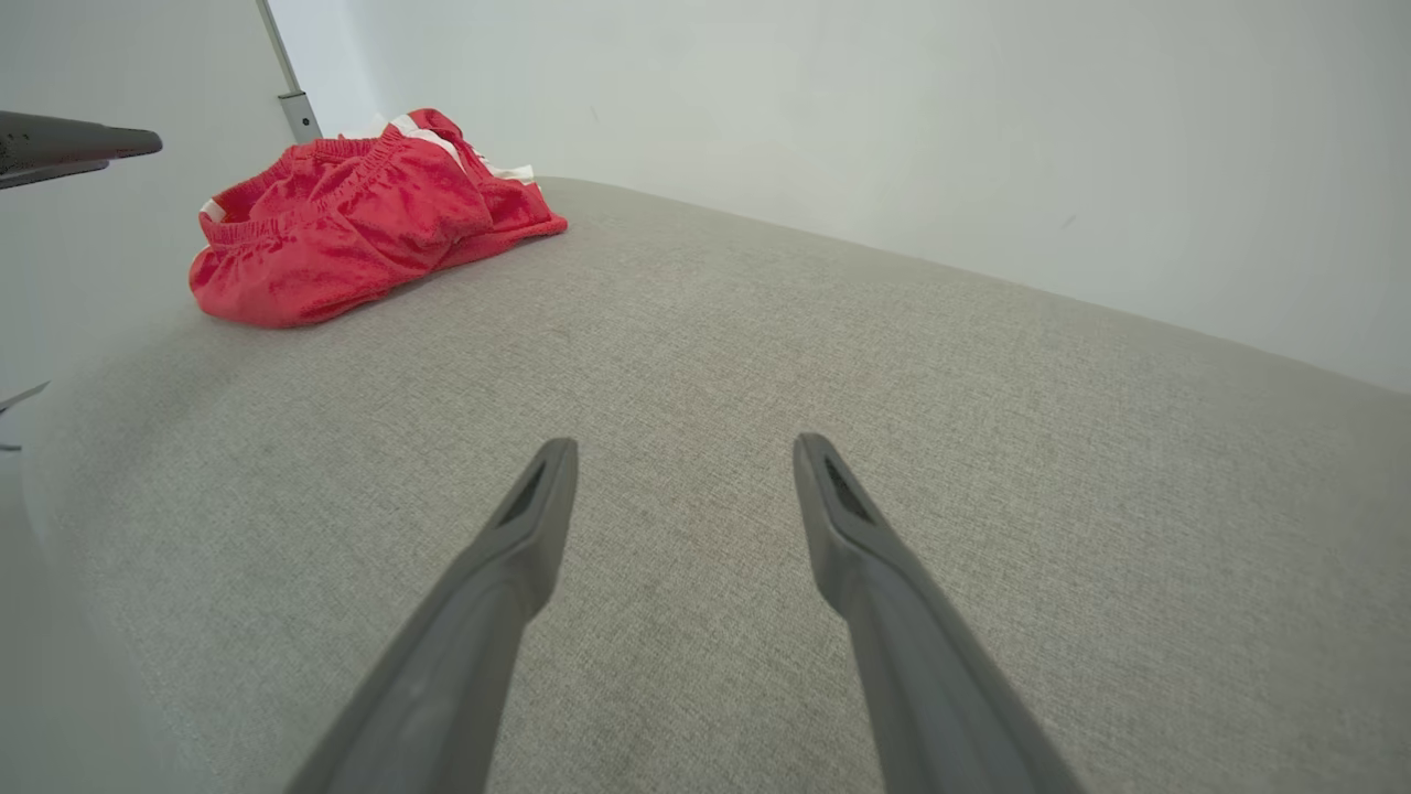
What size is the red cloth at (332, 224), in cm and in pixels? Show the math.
Actual span ~ 21.6 cm
Edge pixels: (189, 278), (486, 167)
Span in pixels = sqrt((486 - 189)**2 + (278 - 167)**2) = 317 px
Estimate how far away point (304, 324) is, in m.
0.333
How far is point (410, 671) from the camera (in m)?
0.063
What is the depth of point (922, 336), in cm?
29.3
